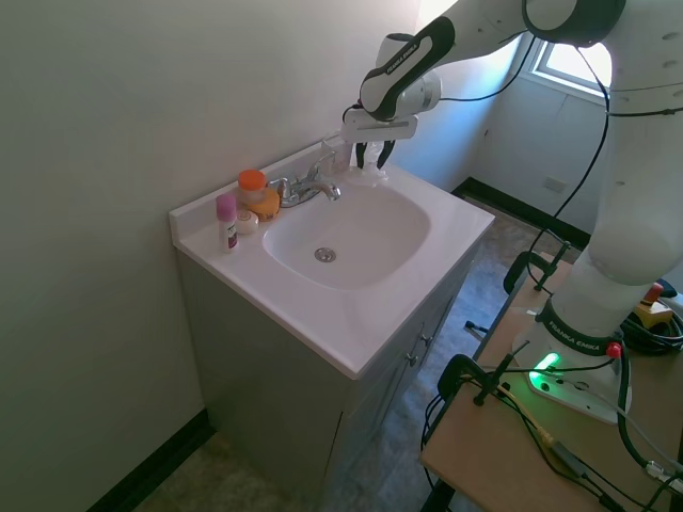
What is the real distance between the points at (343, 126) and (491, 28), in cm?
42.8
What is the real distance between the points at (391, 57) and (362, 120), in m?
0.158
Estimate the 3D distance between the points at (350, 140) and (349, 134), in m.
0.016
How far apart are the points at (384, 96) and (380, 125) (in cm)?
21.7
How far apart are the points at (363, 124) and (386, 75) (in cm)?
21.8
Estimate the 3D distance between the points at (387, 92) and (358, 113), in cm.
19.3
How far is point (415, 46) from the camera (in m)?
0.738
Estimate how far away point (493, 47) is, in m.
0.703
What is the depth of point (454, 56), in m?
0.717
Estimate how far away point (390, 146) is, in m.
1.106
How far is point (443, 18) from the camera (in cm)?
69.6
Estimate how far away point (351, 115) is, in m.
0.995
